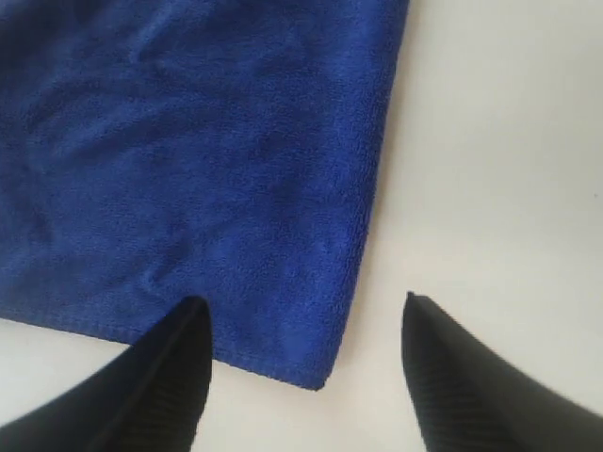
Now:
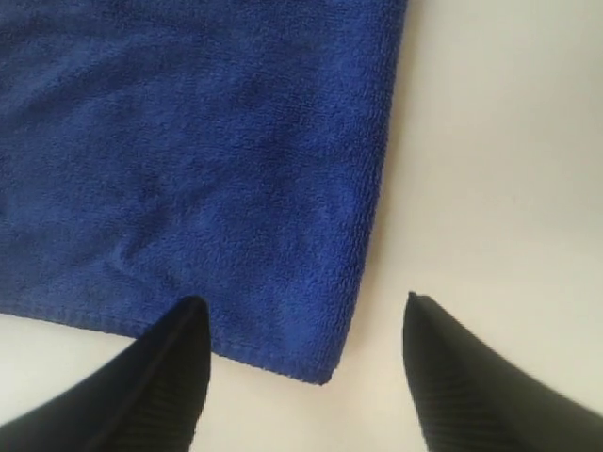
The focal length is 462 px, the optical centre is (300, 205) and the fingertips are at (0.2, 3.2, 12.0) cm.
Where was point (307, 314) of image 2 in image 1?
[306, 331]
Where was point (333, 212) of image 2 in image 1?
[329, 246]
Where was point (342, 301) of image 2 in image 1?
[335, 321]
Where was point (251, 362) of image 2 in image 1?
[257, 371]
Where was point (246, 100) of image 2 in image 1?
[261, 153]
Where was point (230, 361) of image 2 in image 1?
[239, 370]
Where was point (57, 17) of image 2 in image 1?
[107, 81]
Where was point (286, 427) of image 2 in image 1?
[287, 429]
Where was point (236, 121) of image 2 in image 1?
[251, 170]
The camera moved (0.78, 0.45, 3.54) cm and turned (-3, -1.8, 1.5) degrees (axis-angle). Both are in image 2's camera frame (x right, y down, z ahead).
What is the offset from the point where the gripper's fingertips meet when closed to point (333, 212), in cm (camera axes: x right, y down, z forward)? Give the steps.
In image 1: (329, 246)
Lens distortion: small, but the shift is too small to rely on once the turn is undone
Depth by eye ≈ 16.3 cm
Right of the camera = (x − centre x) × depth ÷ focal length = (333 − 300) × 16.3 ÷ 462 = 1.2 cm
Down from the camera = (y − centre y) × depth ÷ focal length = (212 − 205) × 16.3 ÷ 462 = 0.2 cm
From the fingertips = (right, down, depth) − fingertips = (1.2, 0.2, 16.3) − (0.2, 3.2, 12.0) = (1.0, -3.0, 4.3) cm
Is that point where the fingertips would close? no
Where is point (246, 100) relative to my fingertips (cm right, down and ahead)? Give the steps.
In image 1: (261, 153)
Lens distortion: small
With the camera's turn undone = (261, 153) rotated by (3, 1.8, -1.5) degrees = (274, 129)
Shift in y = 129 − 100 = 29 px
Pixels from centre = 129 − 205 = -76 px
Depth = (focal length × move down − pixels from centre × move ahead) ÷ shift = (462 × 0.45 − (-76) × 3.54) ÷ 29 = (207.9 − (-269.04)) ÷ 29 = 476.94 ÷ 29 = 16.4 cm
Right of the camera = (x − centre x) × depth ÷ focal length = (246 − 300) × 16.4 ÷ 462 = -1.9 cm
Down from the camera = (y − centre y) × depth ÷ focal length = (100 − 205) × 16.4 ÷ 462 = -3.7 cm
From the fingertips = (right, down, depth) − fingertips = (-1.9, -3.7, 16.4) − (0.2, 3.2, 12.0) = (-2.1, -6.9, 4.4) cm
Is that point where the fingertips would close? no
